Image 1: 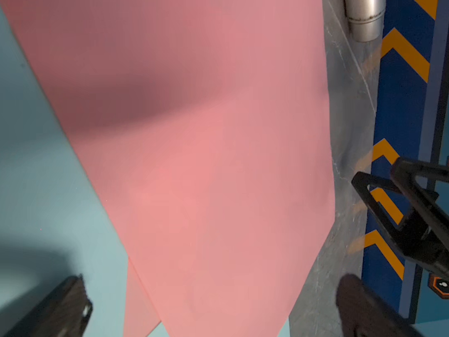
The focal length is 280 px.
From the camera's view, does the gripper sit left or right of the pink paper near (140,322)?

right

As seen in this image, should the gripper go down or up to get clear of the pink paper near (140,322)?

up

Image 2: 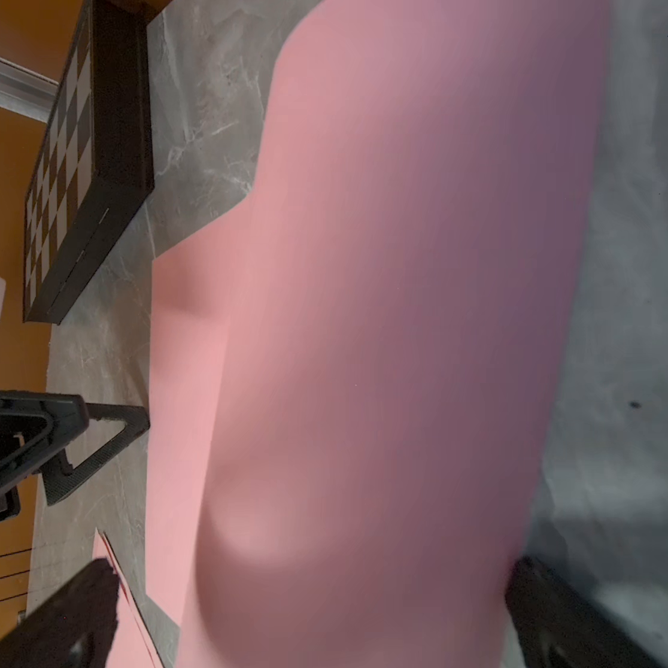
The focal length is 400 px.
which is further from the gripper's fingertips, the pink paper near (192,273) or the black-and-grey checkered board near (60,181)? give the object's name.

the black-and-grey checkered board

